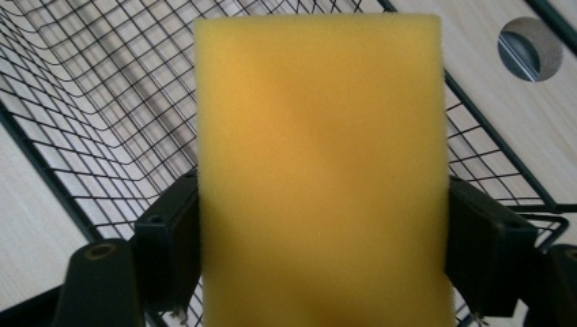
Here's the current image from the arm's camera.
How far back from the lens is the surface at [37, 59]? 19 cm.
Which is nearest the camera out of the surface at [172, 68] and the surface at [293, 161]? The surface at [293, 161].
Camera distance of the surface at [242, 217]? 7 cm.
